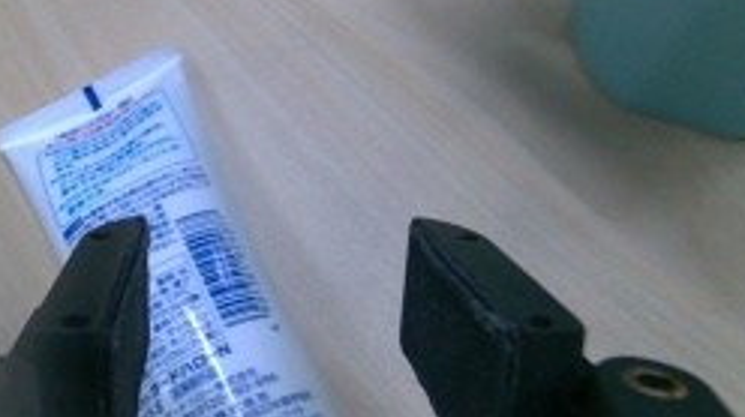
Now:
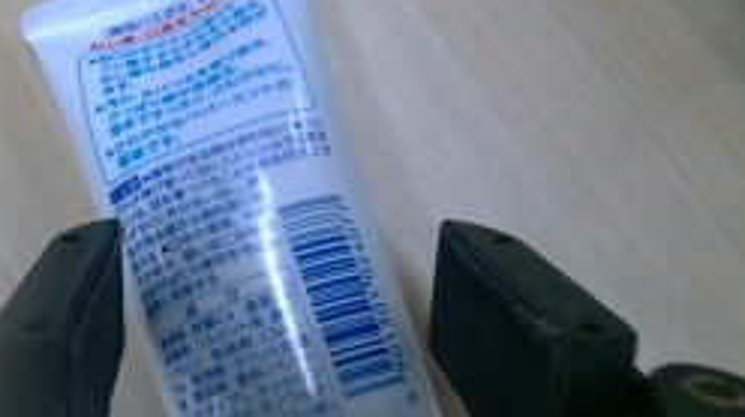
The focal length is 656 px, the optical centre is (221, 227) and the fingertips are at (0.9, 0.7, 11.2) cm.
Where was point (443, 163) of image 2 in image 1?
[300, 195]
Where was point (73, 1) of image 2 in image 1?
[32, 120]
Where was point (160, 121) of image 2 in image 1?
[94, 182]
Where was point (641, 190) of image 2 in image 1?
[436, 194]
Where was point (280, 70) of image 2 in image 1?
[172, 139]
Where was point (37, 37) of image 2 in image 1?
[8, 147]
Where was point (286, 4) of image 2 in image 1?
[175, 100]
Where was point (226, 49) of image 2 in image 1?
[137, 132]
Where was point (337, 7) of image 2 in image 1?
[216, 104]
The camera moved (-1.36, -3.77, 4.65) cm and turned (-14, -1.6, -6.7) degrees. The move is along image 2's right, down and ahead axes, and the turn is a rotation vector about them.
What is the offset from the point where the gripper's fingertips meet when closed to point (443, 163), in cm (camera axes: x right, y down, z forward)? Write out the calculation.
Match in image 1: (300, 195)
Lens distortion: small
Corrected for the turn = (300, 195) rotated by (14, 1.6, 6.7) degrees = (335, 40)
Parallax in y = 40 - 163 = -123 px
Pixels from centre = 40 - 227 = -187 px
Depth = (focal length × move down - pixels from centre × move ahead) / parallax = (656 × (-3.77) - (-187) × 4.65) / (-123) = (-2473.12 - (-869.55)) / (-123) = -1603.57 / (-123) = 13.0 cm
Right of the camera = (x - centre x) × depth / focal length = (443 - 221) × 13.0 / 656 = 4.4 cm
Down from the camera = (y - centre y) × depth / focal length = (163 - 227) × 13.0 / 656 = -1.3 cm
From the fingertips = (right, down, depth) - fingertips = (4.4, -1.3, 13.0) - (0.9, 0.7, 11.2) = (3.5, -2.0, 1.8) cm
Between the fingers? no
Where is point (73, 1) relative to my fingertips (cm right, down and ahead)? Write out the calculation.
Match in image 1: (32, 120)
Lens distortion: small
Corrected for the turn = (32, 120) rotated by (14, 1.6, 6.7) degrees = (62, -76)
Parallax in y = -76 - 1 = -77 px
Pixels from centre = -76 - 227 = -303 px
Depth = (focal length × move down - pixels from centre × move ahead) / parallax = (656 × (-3.77) - (-303) × 4.65) / (-77) = (-2473.12 - (-1408.95)) / (-77) = -1064.17 / (-77) = 13.8 cm
Right of the camera = (x - centre x) × depth / focal length = (73 - 221) × 13.8 / 656 = -3.1 cm
Down from the camera = (y - centre y) × depth / focal length = (1 - 227) × 13.8 / 656 = -4.8 cm
From the fingertips = (right, down, depth) - fingertips = (-3.1, -4.8, 13.8) - (0.9, 0.7, 11.2) = (-4.0, -5.5, 2.6) cm
Between the fingers? no
